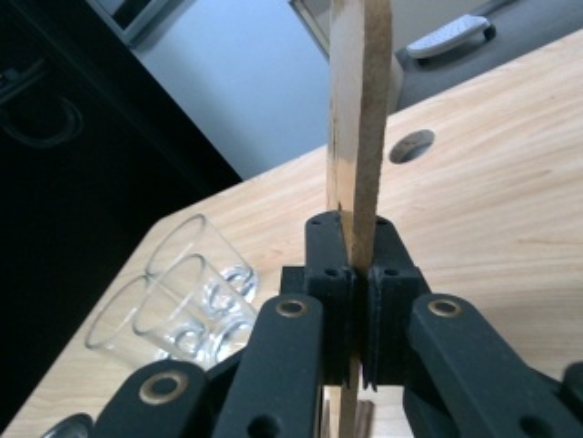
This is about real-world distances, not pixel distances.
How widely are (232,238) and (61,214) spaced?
1233mm

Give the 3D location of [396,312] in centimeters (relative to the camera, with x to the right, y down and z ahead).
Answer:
(2.1, 1.9, 7.8)

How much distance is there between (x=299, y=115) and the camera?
66.86 inches

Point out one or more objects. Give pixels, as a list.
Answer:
- mat (356, 110)

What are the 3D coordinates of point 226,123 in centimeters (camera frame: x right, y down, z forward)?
(-28.7, -43.0, 179.5)

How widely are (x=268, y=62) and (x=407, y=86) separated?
728 millimetres

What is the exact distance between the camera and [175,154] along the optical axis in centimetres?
171.6

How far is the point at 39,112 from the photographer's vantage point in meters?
1.48

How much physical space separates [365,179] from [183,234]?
343 millimetres

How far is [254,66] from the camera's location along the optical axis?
1.60m

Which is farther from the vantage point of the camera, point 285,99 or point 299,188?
point 285,99

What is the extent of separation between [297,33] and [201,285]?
140.5cm

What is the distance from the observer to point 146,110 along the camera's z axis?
1626 mm

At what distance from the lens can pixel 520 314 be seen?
0.677 feet

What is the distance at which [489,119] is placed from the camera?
34.1cm

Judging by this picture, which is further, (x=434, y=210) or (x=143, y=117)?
(x=143, y=117)

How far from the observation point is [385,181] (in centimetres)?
37.8

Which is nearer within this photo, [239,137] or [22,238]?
[22,238]
